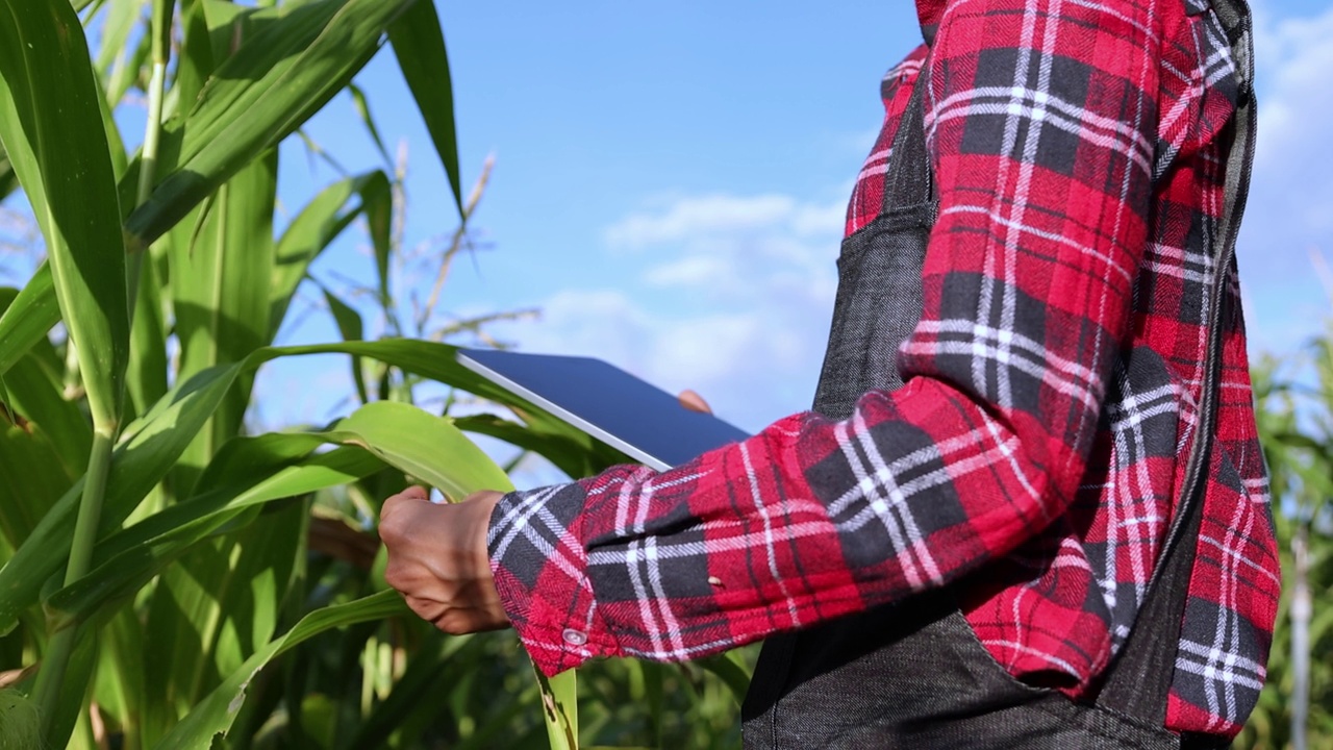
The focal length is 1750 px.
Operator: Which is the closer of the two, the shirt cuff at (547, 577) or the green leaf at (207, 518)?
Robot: the shirt cuff
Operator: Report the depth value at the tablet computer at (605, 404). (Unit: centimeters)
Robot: approximately 115.5 cm
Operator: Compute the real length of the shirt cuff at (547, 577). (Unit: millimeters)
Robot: approximately 100 mm
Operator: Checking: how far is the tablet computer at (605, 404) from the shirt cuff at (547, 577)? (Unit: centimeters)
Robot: approximately 21.8 cm
